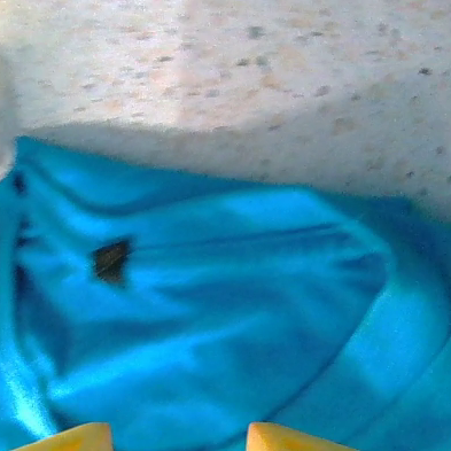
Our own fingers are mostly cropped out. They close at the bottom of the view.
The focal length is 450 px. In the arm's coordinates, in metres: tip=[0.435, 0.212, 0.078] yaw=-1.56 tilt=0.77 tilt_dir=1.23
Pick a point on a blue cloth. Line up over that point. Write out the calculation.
Blue cloth: pixel (230, 332)
Spot straight below the gripper: (284, 378)
Offset right in the image: about -0.016 m
Offset up in the image: about 0.010 m
Image right, in the arm's axes = (cos(yaw), sin(yaw)) = (cos(-1.56), sin(-1.56)) = (0.011, -1.000)
Image up, in the arm's axes = (-sin(yaw), cos(yaw)) = (1.000, 0.011)
Move = offset right * image right + offset up * image up = -0.016 * (0.011, -1.000) + 0.010 * (1.000, 0.011) = (0.010, 0.016) m
Target = tip + move = (0.435, 0.212) + (0.010, 0.016) = (0.445, 0.228) m
Distance to move = sqrt(0.010^2 + 0.016^2) = 0.019 m
Lined up to begin with (within 0.02 m)? 0.019 < 0.02, so yes
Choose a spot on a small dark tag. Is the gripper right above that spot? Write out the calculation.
Small dark tag: pixel (109, 259)
Spot straight below the gripper: (284, 378)
Offset right in the image: about -0.061 m
Offset up in the image: about 0.028 m
Image right, in the arm's axes = (cos(yaw), sin(yaw)) = (cos(-1.56), sin(-1.56)) = (0.011, -1.000)
Image up, in the arm's axes = (-sin(yaw), cos(yaw)) = (1.000, 0.011)
Move = offset right * image right + offset up * image up = -0.061 * (0.011, -1.000) + 0.028 * (1.000, 0.011) = (0.027, 0.061) m
Target = tip + move = (0.435, 0.212) + (0.027, 0.061) = (0.462, 0.273) m
Distance to move = sqrt(0.027^2 + 0.061^2) = 0.067 m
Lined up (within 0.02 m)? 0.067 >= 0.02, so no
